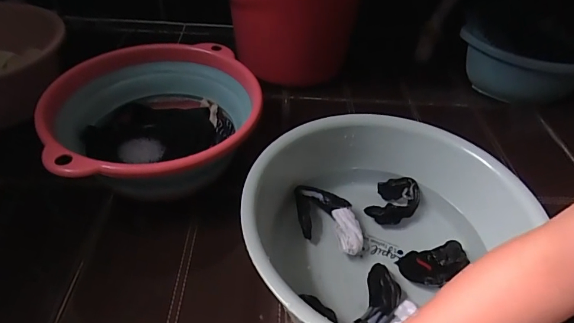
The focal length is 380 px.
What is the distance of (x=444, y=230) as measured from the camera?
1.991 ft

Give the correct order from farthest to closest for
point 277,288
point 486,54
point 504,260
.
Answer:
point 486,54, point 277,288, point 504,260

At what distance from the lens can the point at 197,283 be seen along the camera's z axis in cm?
72.3

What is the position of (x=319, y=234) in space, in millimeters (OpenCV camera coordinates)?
(51, 114, 593)

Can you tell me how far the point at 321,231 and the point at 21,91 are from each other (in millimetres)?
640

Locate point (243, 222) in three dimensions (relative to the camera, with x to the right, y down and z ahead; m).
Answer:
(-0.052, 0.074, 0.458)

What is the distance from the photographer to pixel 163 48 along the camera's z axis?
29.61 inches

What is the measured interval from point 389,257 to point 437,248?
0.07m

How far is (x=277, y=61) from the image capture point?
120.2 centimetres

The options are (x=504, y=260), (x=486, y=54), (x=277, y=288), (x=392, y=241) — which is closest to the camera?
(x=504, y=260)

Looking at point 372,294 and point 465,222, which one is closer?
point 372,294

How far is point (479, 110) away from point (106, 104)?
0.86 meters

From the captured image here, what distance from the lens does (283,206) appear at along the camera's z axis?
60.5 centimetres

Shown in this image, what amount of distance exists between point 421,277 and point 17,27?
0.95 meters

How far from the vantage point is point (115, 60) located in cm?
72.1

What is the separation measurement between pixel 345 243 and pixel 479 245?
8.29 inches

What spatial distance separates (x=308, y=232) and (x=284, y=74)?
2.704 feet

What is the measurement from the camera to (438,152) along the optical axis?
629 millimetres

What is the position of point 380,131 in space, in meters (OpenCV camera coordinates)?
(0.155, -0.051, 0.632)

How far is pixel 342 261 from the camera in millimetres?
567

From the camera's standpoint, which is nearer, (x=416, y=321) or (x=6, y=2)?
(x=416, y=321)

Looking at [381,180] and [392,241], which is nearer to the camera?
[392,241]

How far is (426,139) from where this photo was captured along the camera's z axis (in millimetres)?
626
